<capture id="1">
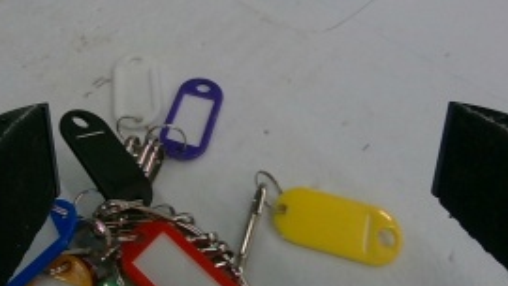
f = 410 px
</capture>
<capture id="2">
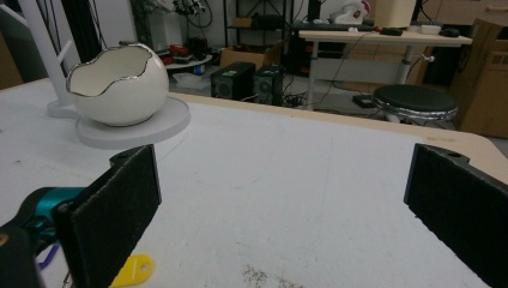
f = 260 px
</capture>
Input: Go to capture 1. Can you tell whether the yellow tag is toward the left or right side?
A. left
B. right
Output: B
